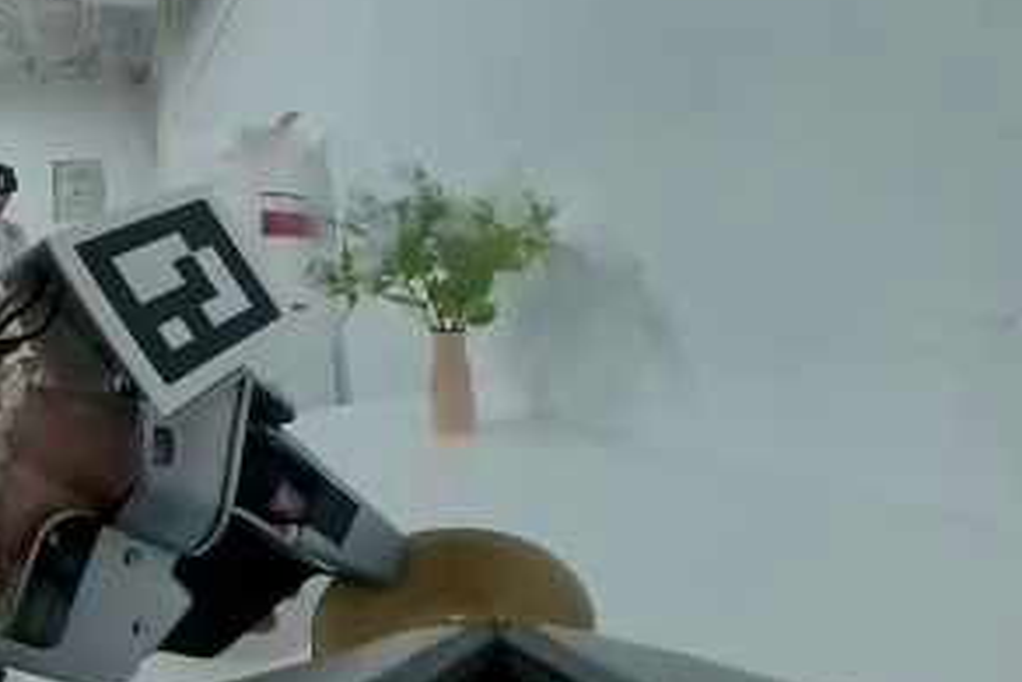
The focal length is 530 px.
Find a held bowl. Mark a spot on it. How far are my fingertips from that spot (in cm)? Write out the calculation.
Where the fingertips would meet: pixel (470, 623), depth ≈ 10.7 cm
Held bowl: pixel (442, 578), depth ≈ 23.9 cm
Forward = object depth − fingertip depth = 23.9 − 10.7 = 13.2 cm
Right of the fingertips ≈ -2.2 cm
Down from the fingertips ≈ 4.3 cm
Total distance = √(forward² + right² + down²) = √(13.2² + (-2.2)² + 4.3²) = 14.1 cm
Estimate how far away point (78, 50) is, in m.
3.609
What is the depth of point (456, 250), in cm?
58.8
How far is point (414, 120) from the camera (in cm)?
88.2
